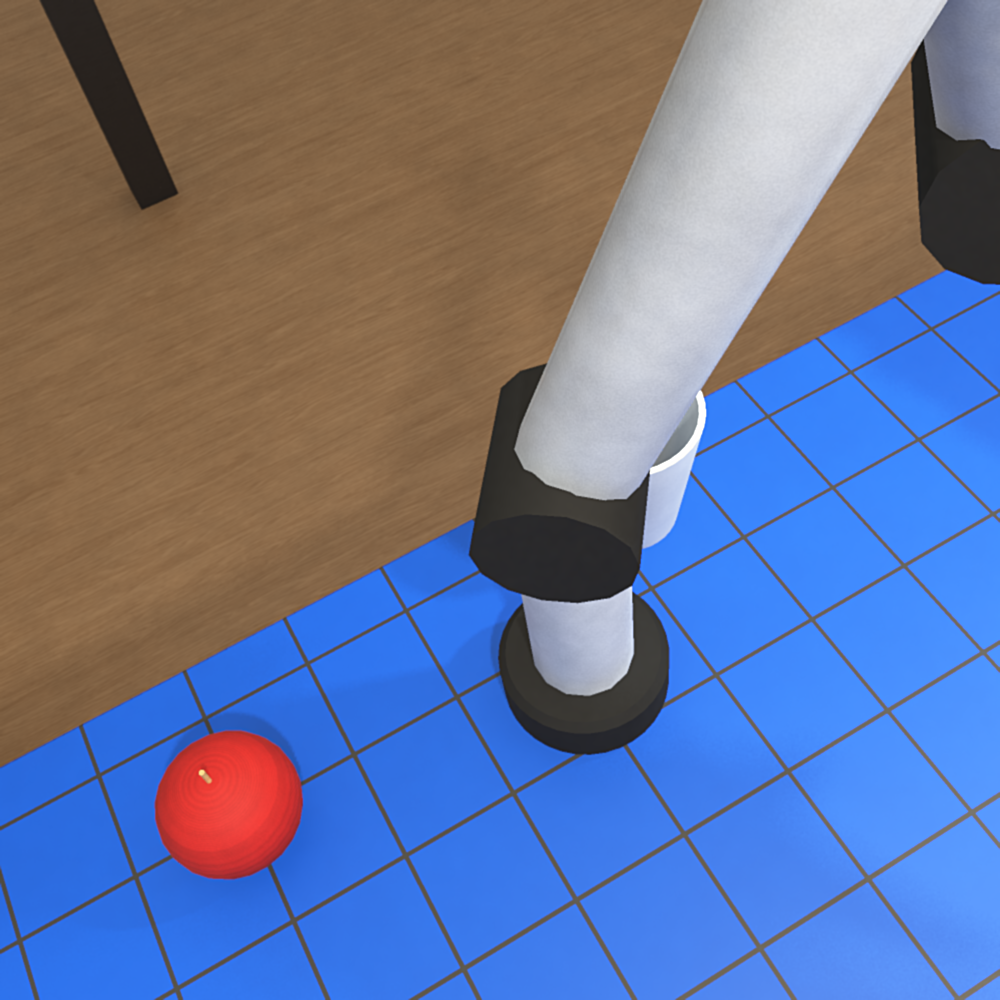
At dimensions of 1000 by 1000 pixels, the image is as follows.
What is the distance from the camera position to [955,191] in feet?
1.117

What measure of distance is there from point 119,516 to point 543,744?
3.931 feet

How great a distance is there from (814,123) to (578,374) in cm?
11.9

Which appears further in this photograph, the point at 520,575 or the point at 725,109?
the point at 520,575

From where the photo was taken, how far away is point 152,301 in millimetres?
1863

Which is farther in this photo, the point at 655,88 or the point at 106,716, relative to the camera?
the point at 655,88

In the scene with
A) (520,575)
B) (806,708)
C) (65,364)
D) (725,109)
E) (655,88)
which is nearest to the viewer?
(725,109)

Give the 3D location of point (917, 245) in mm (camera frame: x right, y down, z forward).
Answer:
(629, -383, 1753)

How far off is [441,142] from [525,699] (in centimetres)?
161.6

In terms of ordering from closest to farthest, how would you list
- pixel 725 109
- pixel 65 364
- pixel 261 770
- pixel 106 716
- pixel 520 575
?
pixel 725 109
pixel 520 575
pixel 261 770
pixel 106 716
pixel 65 364

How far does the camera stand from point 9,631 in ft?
5.081

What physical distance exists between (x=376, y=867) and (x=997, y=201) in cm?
39.3

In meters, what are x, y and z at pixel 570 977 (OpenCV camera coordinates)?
(0.031, 0.212, 0.516)

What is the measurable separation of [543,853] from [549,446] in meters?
0.238

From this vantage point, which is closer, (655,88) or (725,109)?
(725,109)

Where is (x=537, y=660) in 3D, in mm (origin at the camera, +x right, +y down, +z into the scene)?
(18, 76, 550)

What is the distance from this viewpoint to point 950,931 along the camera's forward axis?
51.0 centimetres

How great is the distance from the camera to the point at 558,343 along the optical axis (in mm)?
379

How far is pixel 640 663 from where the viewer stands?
557 mm

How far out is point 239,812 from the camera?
51.4 centimetres

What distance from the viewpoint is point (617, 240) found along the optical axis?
324 mm

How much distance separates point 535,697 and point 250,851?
14.7 centimetres

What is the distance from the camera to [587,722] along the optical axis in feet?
1.785
